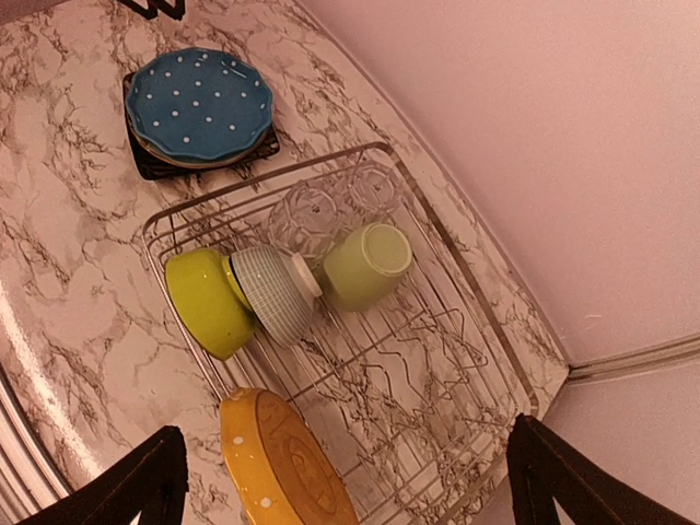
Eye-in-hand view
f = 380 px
how much do we shift the wrist sideways to center the fingers on the small white bowl at pixel x=280, y=289
Use centimetres. left 5.5
Compared with the jaws, is the lime green bowl at pixel x=212, y=306 on the left or the right? left
Is the pale green mug found on the right side of the jaws from the camera's view? Yep
How far is the dish rack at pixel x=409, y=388 laterally from where the fingertips are (centimetres)? right 8.7
depth from camera for the lime green bowl at pixel x=212, y=306
Use centimetres. Just the number. 29.7
how far in front of the tool tip is the dish rack, along the approach
Use centimetres. Just the number. 28.3
